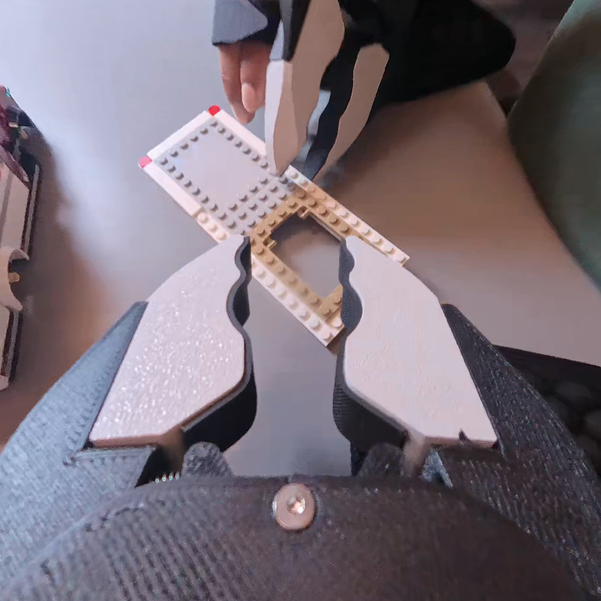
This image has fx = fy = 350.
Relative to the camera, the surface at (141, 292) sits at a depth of 18cm.
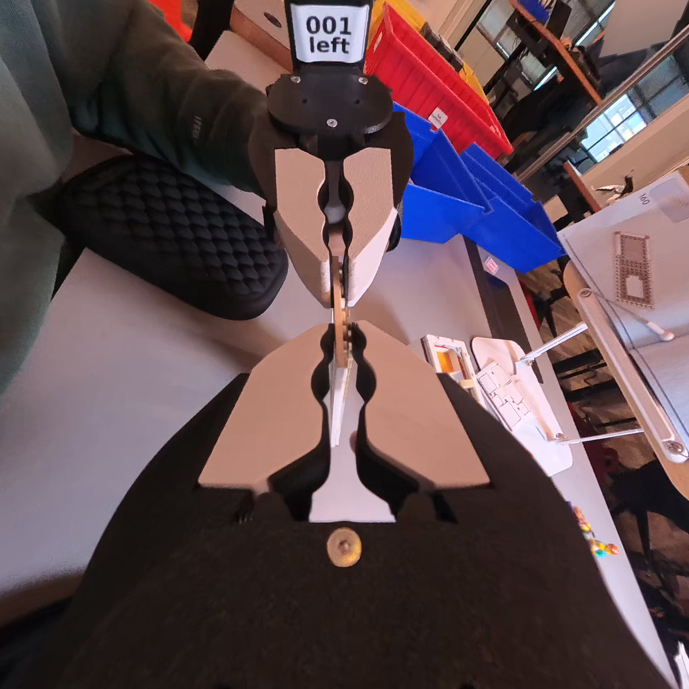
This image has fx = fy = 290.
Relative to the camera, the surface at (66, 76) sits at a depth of 22cm.
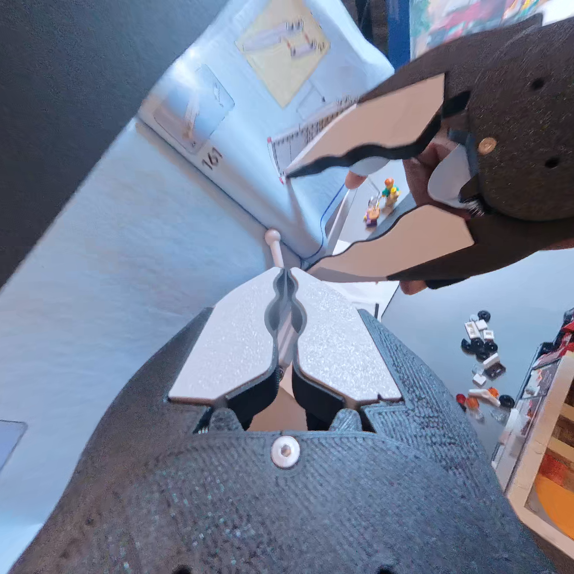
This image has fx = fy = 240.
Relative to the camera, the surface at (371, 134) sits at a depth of 13cm.
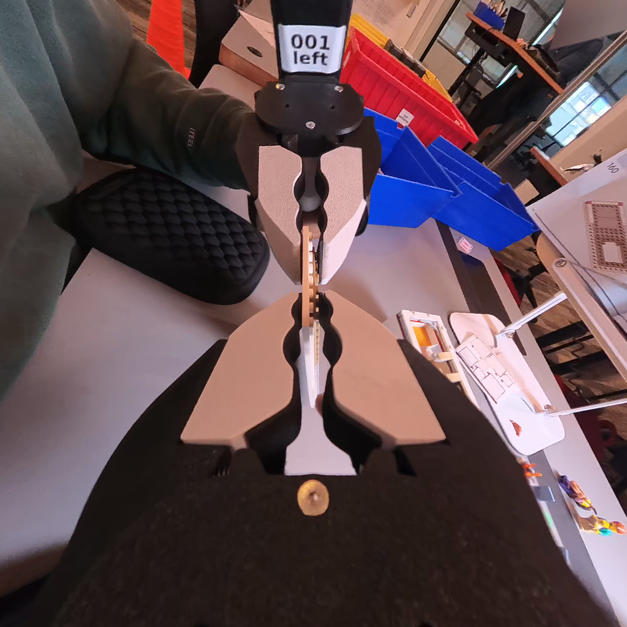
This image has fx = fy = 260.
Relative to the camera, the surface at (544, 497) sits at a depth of 32cm.
